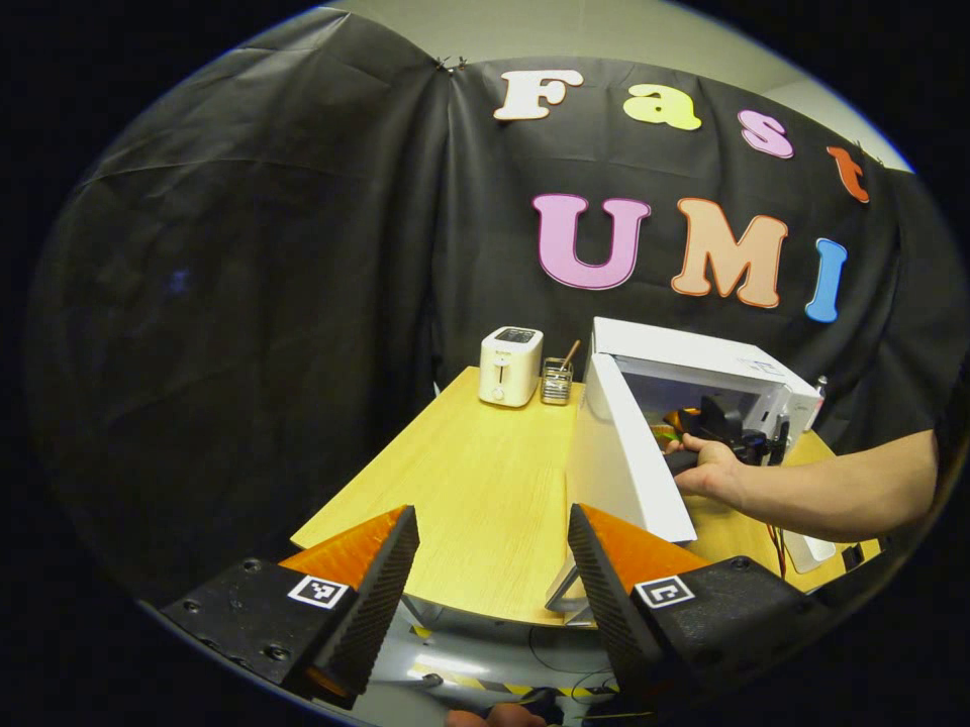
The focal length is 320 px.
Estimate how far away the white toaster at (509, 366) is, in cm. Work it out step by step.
Real size ≈ 12.9 cm
Edge pixels: (480, 363), (538, 369)
Size in pixels = √((538 - 480)² + (369 - 363)²) = 58 px
Distance = focal length · real size / size in pixels = 320 · 12.9 / 58 = 71.2 cm
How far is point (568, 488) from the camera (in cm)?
45.4
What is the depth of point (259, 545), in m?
0.431
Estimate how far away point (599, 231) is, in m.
0.748
